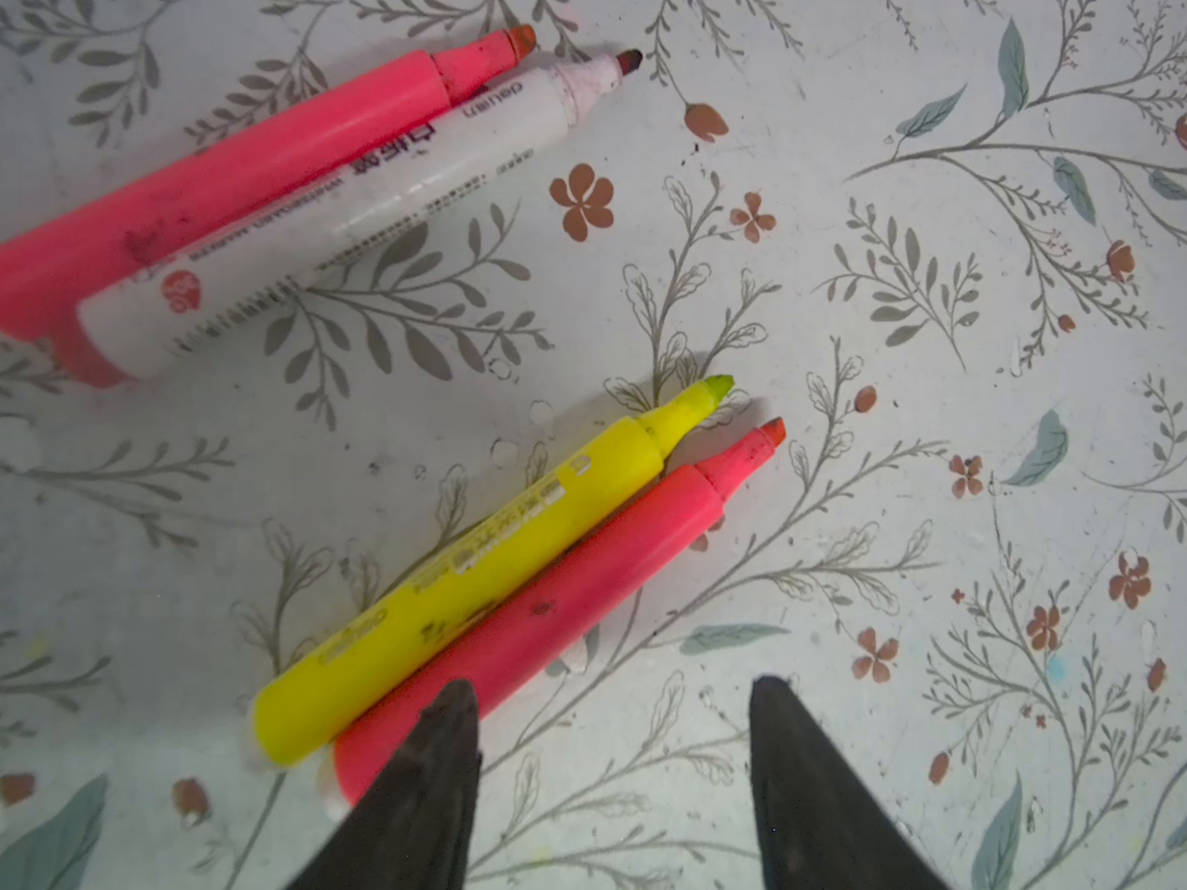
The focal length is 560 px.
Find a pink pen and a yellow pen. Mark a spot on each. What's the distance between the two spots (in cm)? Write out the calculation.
Pink pen: pixel (547, 615), depth: about 12.0 cm
Yellow pen: pixel (307, 705), depth: about 10.8 cm
Offset in the image plane: about 4.6 cm
Depth offset = 12.0 - 10.8 = 1.2 cm
Distance = sqrt(offset in the image plane^2 + depth offset^2) = sqrt(4.6^2 + 1.2^2) = 4.8 cm
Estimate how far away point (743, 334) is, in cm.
14.8
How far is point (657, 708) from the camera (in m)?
0.138
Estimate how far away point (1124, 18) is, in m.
0.185
